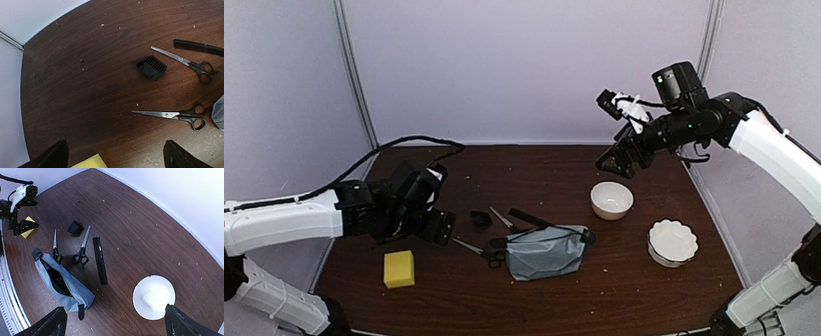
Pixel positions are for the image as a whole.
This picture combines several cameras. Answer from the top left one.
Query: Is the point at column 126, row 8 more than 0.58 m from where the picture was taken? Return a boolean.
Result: false
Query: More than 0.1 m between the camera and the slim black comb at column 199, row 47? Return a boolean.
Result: true
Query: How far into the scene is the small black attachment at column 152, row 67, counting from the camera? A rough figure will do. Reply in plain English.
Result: Looking through the camera, the small black attachment at column 152, row 67 is about 0.23 m away.
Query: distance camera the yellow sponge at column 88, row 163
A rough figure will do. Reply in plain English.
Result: From where the picture was taken, the yellow sponge at column 88, row 163 is about 0.19 m away.
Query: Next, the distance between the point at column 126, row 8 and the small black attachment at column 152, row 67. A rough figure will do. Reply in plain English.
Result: The distance separating the point at column 126, row 8 and the small black attachment at column 152, row 67 is roughly 0.21 m.
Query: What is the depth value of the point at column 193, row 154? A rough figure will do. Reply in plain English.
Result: The camera sees the point at column 193, row 154 at a depth of 0.17 m.
